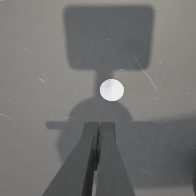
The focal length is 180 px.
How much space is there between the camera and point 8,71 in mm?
171

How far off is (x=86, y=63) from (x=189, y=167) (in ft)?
0.54

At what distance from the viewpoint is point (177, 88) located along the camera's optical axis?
0.530ft

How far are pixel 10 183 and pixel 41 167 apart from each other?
56mm

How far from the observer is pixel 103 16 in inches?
5.56

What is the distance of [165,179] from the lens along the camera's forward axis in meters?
0.22

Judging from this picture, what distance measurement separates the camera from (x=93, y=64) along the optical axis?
16.0 centimetres

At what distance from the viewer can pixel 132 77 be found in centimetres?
16.2

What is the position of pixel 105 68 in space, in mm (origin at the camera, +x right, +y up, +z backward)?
(7, 26, -160)

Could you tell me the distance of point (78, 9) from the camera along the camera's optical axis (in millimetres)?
141

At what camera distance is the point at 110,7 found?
5.43 inches

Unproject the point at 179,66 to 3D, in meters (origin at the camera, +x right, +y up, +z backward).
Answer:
(0.070, 0.027, -0.153)

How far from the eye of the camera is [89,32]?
148 millimetres

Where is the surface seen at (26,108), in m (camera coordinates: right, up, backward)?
(-0.071, -0.010, -0.188)
